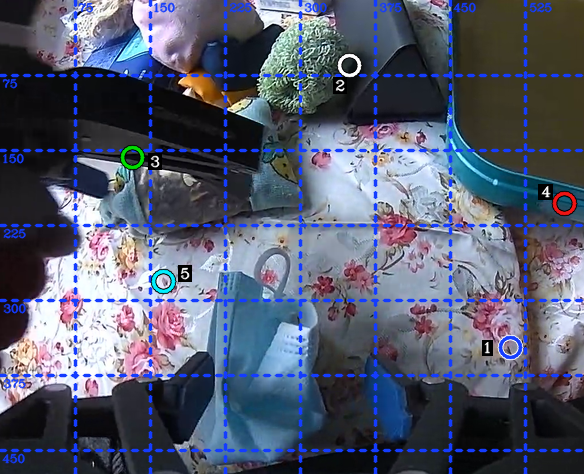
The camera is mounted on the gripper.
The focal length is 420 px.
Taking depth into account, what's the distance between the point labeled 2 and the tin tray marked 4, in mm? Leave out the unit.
155
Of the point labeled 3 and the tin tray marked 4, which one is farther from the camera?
tin tray marked 4
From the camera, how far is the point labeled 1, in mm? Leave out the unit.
200
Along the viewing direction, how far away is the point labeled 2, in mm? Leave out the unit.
254
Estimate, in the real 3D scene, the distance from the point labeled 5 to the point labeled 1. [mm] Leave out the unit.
206
